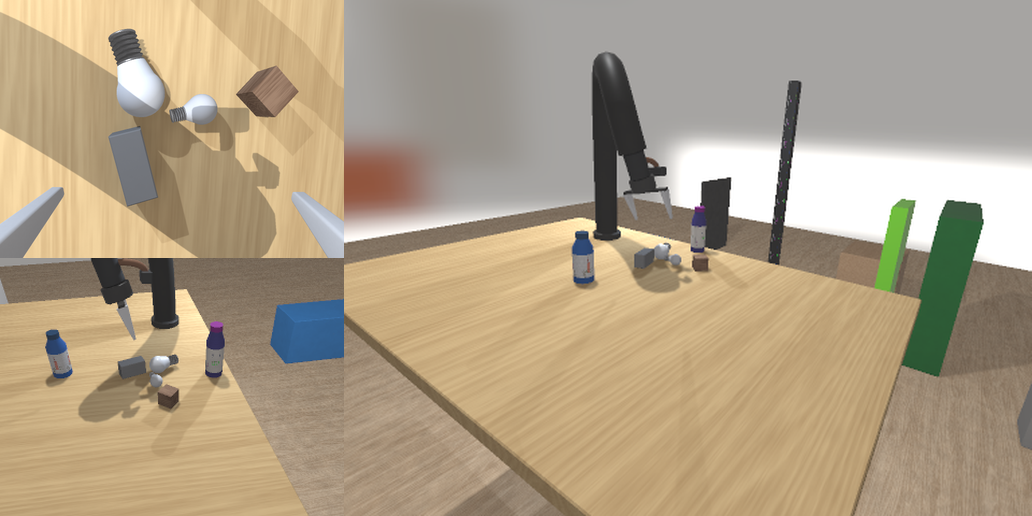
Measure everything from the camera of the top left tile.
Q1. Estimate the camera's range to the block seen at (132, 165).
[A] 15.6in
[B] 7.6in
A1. [B]

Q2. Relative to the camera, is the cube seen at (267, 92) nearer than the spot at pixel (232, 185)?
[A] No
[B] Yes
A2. [B]

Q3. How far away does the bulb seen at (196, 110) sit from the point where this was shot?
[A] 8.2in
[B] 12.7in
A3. [A]

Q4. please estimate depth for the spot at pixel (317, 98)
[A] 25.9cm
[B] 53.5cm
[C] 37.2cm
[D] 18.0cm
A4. [A]

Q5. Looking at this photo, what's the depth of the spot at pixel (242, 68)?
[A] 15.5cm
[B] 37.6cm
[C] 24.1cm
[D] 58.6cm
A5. [C]

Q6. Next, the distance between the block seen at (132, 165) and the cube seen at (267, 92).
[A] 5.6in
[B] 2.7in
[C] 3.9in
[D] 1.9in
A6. [A]

